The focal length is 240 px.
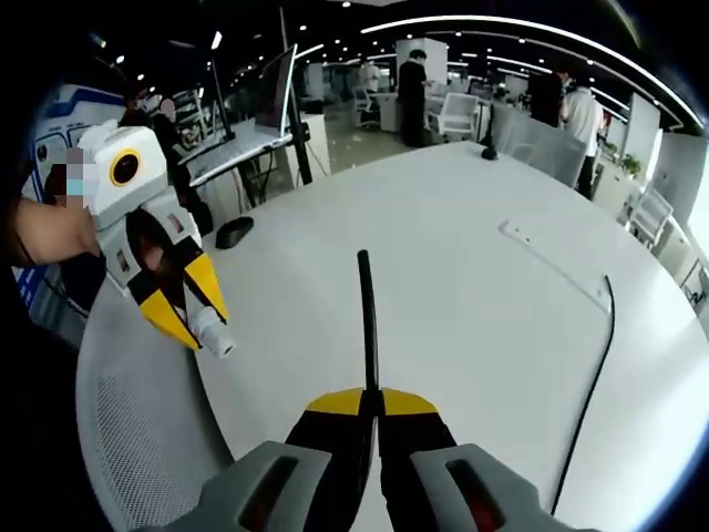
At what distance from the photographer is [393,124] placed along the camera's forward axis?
331.5 cm

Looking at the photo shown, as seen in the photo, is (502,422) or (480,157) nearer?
(502,422)

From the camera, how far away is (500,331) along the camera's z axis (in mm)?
269

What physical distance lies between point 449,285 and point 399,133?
12.970 feet

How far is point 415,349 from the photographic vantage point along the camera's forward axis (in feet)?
0.871

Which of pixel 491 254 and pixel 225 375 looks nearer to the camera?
pixel 225 375

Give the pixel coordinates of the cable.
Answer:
(369, 311)

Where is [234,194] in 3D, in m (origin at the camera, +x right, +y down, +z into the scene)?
(-0.971, -0.604, 1.489)

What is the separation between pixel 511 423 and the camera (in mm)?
186

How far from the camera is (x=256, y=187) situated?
2.240 metres

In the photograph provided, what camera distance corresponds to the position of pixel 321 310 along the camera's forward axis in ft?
1.023

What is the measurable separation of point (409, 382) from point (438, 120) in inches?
108.23

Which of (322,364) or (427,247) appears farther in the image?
(427,247)

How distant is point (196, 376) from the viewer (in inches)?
10.08

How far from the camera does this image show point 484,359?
247 mm

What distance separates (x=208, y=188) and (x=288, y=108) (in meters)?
1.290

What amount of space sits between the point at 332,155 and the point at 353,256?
294.9 centimetres

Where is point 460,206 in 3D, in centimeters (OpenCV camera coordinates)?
(21.4, -15.3, 47.9)
